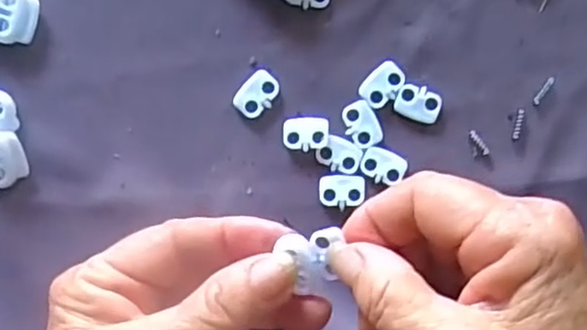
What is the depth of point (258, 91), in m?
0.26
